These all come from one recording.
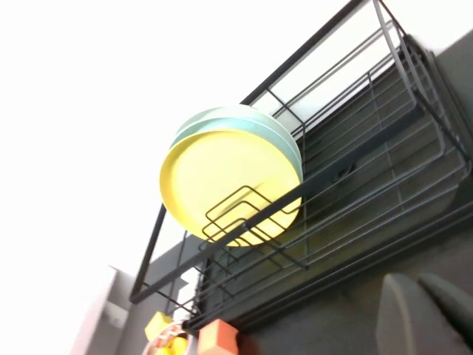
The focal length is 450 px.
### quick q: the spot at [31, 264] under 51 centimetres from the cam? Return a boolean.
False

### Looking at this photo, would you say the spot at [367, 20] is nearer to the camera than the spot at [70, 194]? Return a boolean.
True

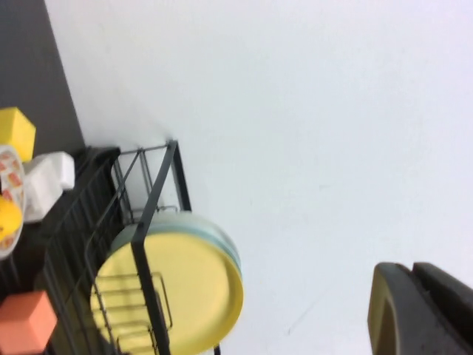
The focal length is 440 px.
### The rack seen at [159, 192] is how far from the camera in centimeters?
50.9 centimetres

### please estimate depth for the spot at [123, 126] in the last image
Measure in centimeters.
67.1 centimetres

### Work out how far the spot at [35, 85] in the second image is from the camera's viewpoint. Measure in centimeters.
53.5 centimetres

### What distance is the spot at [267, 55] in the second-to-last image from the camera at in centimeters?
65.2 centimetres

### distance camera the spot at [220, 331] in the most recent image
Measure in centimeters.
60.7 centimetres

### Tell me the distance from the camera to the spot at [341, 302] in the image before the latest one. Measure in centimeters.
45.8 centimetres

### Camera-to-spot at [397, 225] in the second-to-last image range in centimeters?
45.3 centimetres

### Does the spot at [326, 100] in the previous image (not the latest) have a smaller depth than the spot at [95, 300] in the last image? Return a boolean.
False

